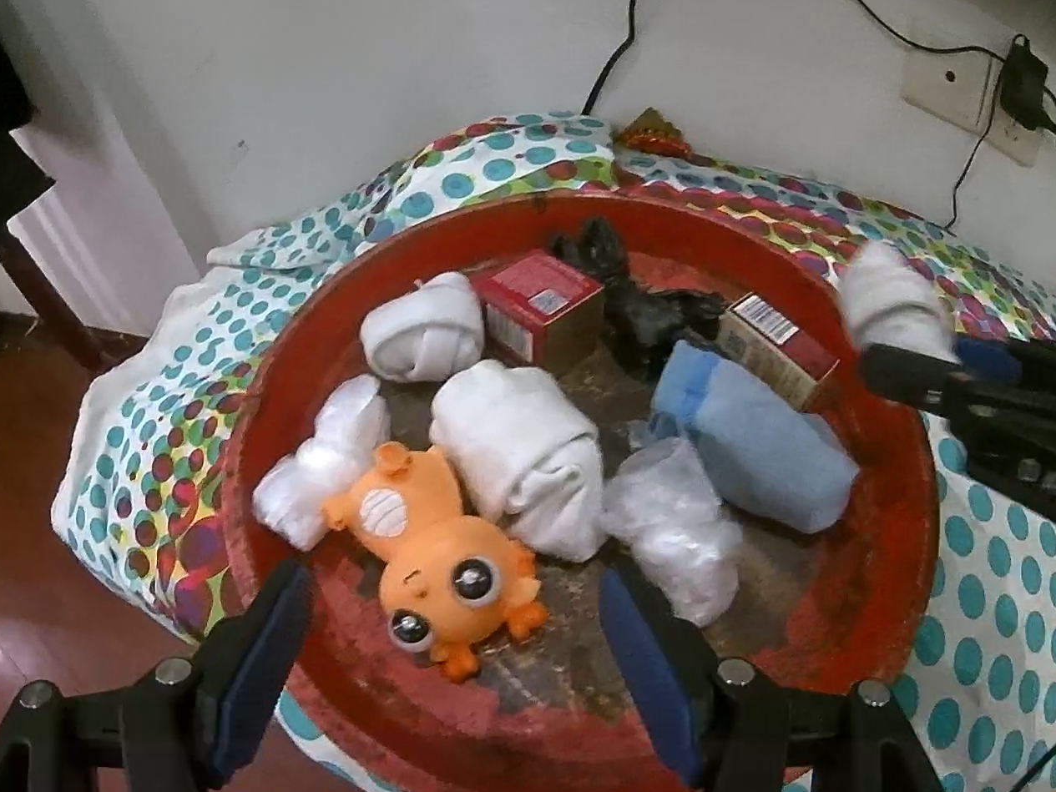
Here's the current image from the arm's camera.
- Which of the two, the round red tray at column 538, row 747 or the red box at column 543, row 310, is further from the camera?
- The red box
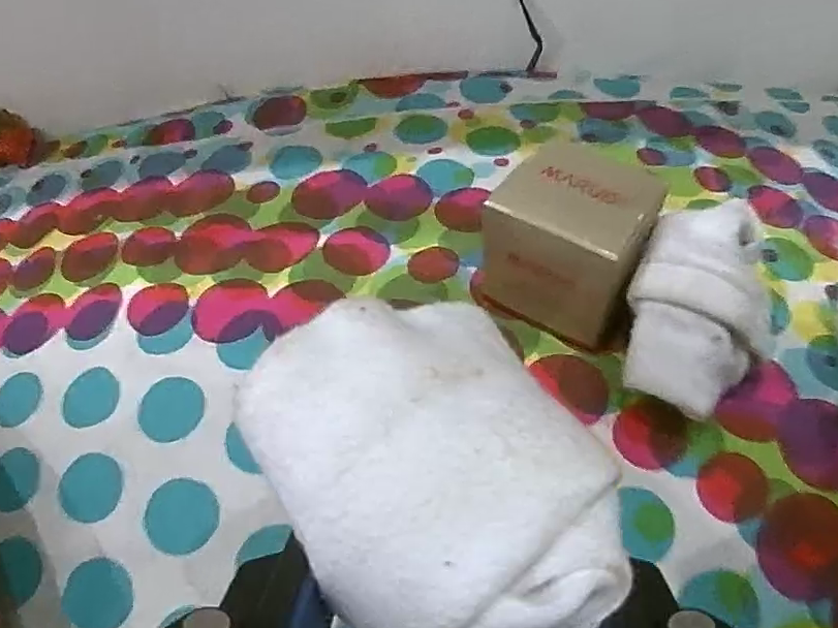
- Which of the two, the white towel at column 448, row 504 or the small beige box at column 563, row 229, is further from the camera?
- The small beige box
